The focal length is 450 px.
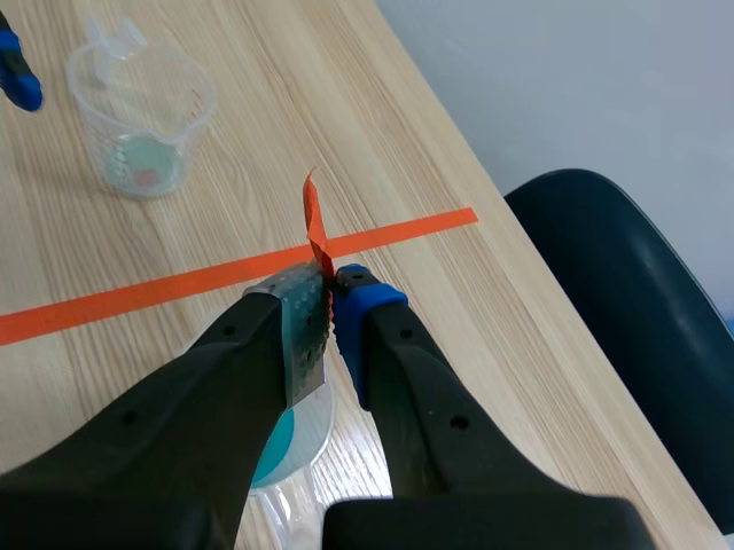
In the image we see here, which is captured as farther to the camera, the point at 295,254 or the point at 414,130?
the point at 414,130

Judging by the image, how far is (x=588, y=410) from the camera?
450 millimetres

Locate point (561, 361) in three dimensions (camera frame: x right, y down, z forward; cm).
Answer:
(19.6, 9.3, 46.6)

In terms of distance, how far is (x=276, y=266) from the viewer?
38.2cm

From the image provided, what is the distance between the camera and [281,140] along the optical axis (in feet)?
1.478

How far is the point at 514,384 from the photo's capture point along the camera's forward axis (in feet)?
1.397

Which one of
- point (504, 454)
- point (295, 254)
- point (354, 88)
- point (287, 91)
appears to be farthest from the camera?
point (354, 88)

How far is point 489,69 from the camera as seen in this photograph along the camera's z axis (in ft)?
3.049

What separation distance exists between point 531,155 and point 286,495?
100.5 centimetres

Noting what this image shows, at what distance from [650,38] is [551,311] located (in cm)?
67.4

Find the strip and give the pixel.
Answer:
(314, 221)

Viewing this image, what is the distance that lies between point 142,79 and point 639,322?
55.9 centimetres

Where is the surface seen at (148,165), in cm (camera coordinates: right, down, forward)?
(-16.0, -7.6, 31.7)

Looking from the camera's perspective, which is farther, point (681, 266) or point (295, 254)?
point (681, 266)

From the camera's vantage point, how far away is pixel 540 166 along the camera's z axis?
3.653 feet

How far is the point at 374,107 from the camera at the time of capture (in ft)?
1.757

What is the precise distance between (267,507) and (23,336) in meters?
0.192

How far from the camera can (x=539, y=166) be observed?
1114 millimetres
